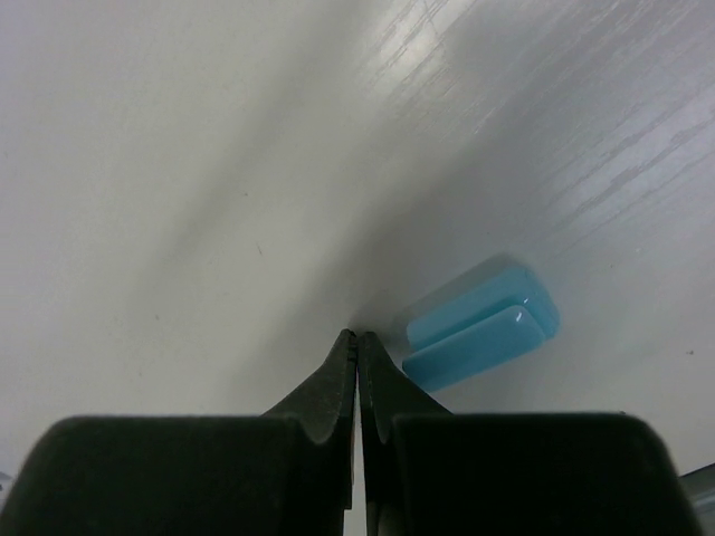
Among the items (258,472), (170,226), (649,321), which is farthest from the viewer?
(170,226)

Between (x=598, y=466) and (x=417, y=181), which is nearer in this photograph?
(x=598, y=466)

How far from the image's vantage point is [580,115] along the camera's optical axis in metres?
0.102

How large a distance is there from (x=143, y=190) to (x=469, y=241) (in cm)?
10.4

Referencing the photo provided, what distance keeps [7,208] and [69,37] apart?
2.86 inches

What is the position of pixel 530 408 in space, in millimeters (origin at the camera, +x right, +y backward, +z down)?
(55, -143, 45)

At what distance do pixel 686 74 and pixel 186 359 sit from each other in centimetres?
17.7

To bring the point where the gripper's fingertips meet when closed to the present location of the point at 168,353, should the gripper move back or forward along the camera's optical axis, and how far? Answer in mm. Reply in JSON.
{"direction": "forward", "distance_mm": 24}

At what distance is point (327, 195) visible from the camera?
126mm

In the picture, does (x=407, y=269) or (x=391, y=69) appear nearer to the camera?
(x=391, y=69)

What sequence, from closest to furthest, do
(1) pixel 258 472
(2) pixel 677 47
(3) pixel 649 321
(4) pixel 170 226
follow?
(1) pixel 258 472 < (2) pixel 677 47 < (3) pixel 649 321 < (4) pixel 170 226

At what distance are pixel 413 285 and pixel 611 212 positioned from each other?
0.183 ft

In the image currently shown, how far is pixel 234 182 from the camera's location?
0.431 ft

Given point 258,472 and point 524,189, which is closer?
point 258,472

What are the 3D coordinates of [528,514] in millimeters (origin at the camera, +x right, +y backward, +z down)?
(11, -30, 17)

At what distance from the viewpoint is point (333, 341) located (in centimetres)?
15.0

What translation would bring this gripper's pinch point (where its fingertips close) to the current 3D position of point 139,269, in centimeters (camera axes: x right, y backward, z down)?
(-7.8, -0.8, -2.4)

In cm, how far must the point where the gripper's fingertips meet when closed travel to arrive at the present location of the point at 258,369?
4.3

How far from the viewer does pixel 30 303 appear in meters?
0.179

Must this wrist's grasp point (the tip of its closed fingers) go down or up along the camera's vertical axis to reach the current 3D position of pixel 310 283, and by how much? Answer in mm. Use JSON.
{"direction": "up", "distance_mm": 19}

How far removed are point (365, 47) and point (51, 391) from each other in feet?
0.685

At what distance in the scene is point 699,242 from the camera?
0.355ft

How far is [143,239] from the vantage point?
0.491 feet

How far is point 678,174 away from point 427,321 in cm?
7.2

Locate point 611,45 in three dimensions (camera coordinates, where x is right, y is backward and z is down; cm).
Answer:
(5.4, -9.4, -4.9)

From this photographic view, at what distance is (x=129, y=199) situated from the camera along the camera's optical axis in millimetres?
143

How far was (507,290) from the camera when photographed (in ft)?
0.380
